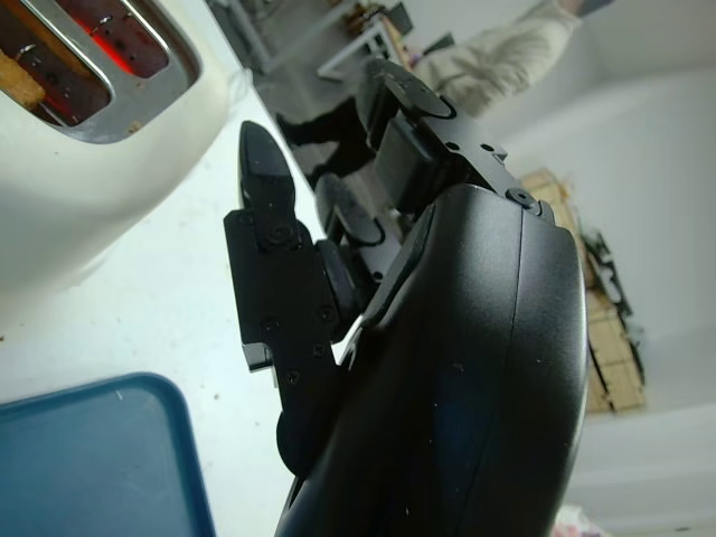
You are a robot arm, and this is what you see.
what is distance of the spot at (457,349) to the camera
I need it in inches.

2.2 in

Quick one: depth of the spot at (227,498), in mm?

244 mm

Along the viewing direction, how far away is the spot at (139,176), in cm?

9.4 cm

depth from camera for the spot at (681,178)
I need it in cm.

253.7 cm

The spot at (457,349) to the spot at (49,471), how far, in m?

0.222 m

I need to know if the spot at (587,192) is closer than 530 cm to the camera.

Yes

